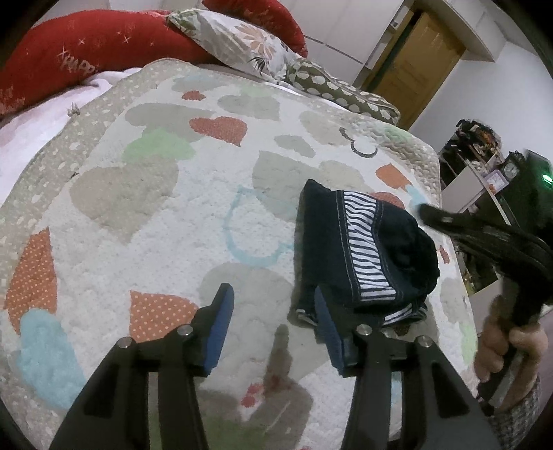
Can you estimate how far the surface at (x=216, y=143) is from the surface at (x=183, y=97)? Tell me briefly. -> 6.6 inches or so.
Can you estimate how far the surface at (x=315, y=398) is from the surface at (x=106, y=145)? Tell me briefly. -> 13.8 inches or so.
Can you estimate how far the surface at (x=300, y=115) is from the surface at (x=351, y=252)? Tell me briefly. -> 13.6 inches or so.
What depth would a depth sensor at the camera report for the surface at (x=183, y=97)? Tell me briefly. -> 12.1 inches from the camera.
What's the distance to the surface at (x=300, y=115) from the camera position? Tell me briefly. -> I'd say 15.4 inches.
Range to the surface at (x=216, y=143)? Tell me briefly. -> Its depth is about 10.2 inches.
